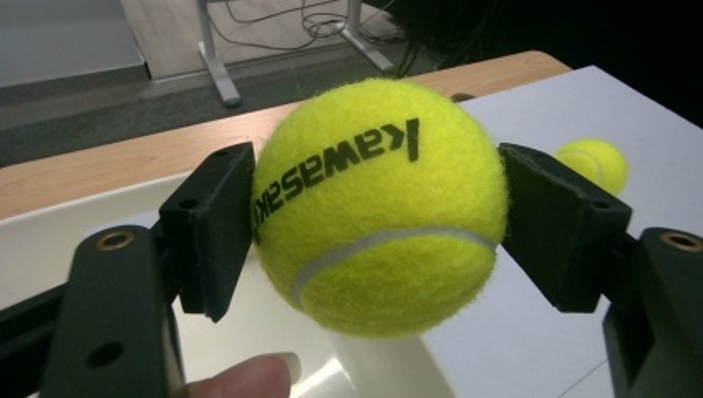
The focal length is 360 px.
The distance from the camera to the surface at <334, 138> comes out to 8.4 cm.
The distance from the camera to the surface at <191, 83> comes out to 162.5 cm.
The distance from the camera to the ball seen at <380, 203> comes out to 7.8 cm.
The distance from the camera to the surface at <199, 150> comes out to 39.5 cm.
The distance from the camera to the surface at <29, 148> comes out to 125.4 cm.
